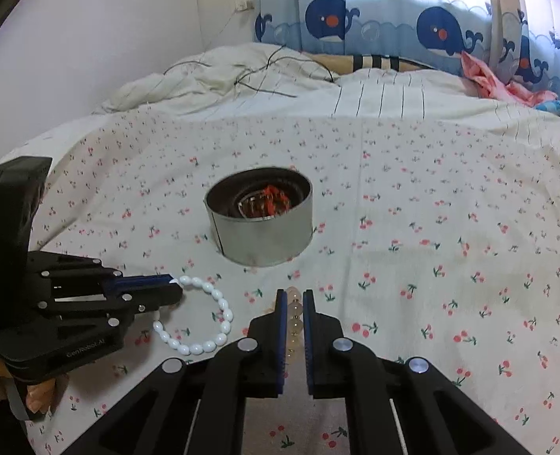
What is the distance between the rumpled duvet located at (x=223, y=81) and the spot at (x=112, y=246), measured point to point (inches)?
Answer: 28.5 inches.
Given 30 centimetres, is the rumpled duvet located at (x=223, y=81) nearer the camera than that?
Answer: No.
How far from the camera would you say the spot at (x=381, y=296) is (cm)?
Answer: 16.1 centimetres.
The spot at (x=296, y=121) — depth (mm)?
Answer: 464 millimetres.
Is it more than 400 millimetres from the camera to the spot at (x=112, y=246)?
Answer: No.
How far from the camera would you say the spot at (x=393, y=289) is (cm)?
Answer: 16.1 centimetres.
